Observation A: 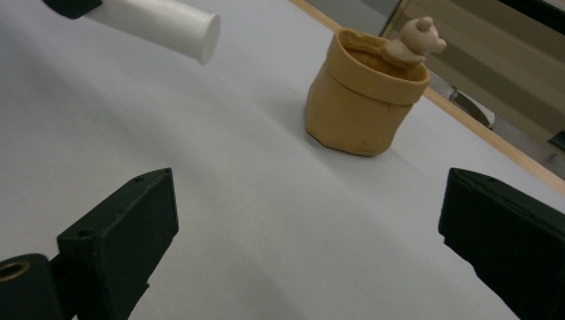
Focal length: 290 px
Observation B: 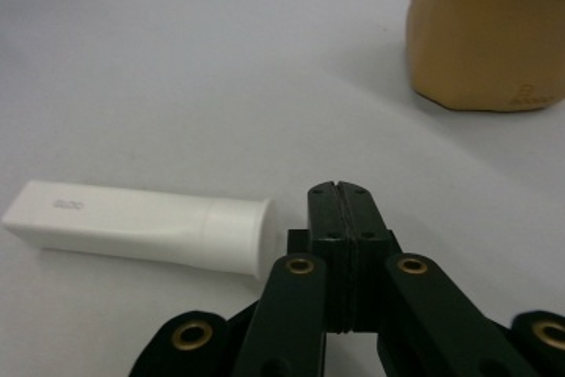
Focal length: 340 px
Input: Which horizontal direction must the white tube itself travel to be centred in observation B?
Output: right
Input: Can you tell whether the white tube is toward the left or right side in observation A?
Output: left
